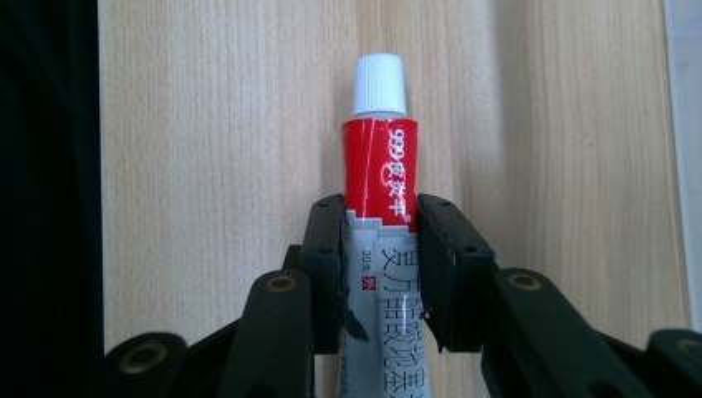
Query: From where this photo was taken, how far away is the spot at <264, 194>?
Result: I'd estimate 11.2 centimetres.
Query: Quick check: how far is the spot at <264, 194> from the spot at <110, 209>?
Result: Roughly 4.9 centimetres.
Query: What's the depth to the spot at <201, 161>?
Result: Roughly 11.3 centimetres.
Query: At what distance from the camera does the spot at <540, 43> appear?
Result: The spot at <540, 43> sits about 11.2 centimetres away.
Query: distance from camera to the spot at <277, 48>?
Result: That's 11.4 centimetres.
